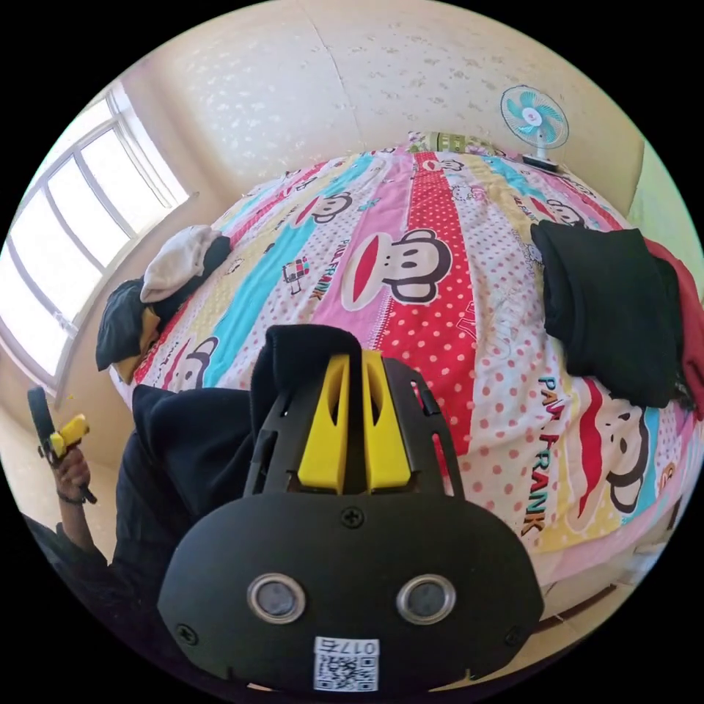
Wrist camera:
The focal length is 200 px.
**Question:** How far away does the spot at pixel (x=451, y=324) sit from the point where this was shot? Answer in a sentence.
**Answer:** The camera sees the spot at pixel (x=451, y=324) at a depth of 0.229 m.

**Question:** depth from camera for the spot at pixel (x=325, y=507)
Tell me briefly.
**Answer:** The spot at pixel (x=325, y=507) sits 0.046 m from the camera.

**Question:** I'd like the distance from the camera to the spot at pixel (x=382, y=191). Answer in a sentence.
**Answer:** The scene depth at the spot at pixel (x=382, y=191) is 0.515 m.

